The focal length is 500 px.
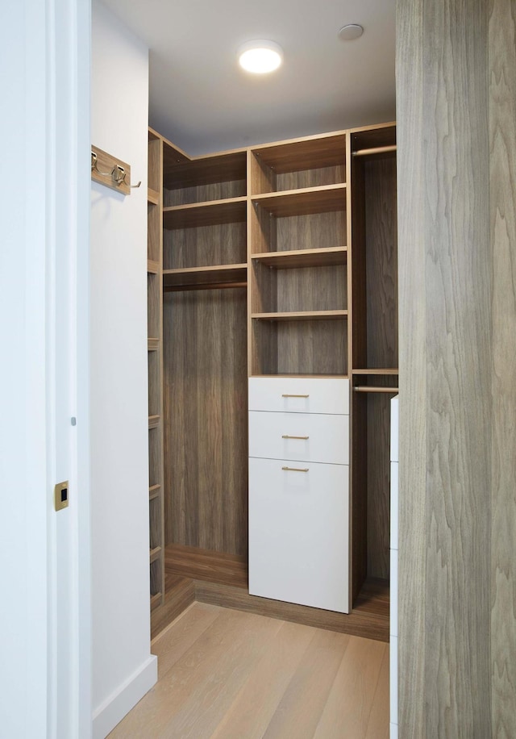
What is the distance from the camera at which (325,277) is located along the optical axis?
288 cm

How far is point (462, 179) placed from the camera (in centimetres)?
110

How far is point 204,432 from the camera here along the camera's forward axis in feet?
10.4

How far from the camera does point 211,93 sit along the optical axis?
240cm

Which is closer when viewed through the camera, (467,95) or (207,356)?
(467,95)

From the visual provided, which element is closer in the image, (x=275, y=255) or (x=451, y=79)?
(x=451, y=79)

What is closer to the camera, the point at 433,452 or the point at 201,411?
the point at 433,452

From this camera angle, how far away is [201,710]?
188 centimetres

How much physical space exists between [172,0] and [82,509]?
5.65 ft

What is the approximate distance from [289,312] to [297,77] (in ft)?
3.58

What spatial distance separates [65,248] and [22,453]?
429 mm

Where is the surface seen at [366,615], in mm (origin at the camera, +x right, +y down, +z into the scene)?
(516, 1172, 2389)

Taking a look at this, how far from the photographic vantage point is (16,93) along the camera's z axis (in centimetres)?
103

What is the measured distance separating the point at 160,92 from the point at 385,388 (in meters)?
1.77

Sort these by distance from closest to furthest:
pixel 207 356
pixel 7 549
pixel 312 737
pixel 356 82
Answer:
pixel 7 549 → pixel 312 737 → pixel 356 82 → pixel 207 356

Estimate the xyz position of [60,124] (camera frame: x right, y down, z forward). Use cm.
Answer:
(-39, -48, 99)

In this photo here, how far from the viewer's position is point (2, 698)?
1.08m

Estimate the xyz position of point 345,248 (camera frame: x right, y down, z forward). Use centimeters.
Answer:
(42, -58, 244)

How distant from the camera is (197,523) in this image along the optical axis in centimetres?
321

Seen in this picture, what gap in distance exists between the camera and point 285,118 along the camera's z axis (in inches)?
107

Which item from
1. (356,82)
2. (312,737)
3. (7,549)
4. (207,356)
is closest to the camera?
(7,549)

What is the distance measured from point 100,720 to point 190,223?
2508 millimetres

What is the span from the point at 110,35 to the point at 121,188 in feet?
1.74
